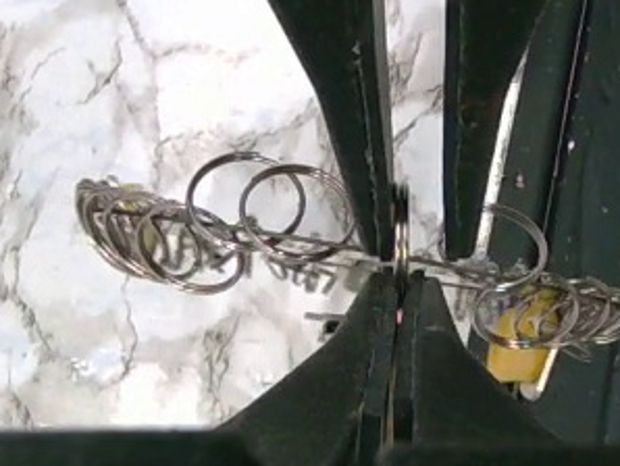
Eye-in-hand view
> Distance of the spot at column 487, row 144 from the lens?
123 millimeters
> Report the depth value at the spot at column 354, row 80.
115 millimeters
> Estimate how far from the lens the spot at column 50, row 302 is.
378 millimeters
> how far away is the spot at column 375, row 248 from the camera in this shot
145 millimeters
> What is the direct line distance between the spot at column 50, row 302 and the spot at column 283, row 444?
320 millimeters
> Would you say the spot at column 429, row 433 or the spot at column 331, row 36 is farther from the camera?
the spot at column 331, row 36
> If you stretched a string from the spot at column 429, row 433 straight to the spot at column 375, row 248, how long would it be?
67 millimeters
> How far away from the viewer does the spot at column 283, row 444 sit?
78 millimeters
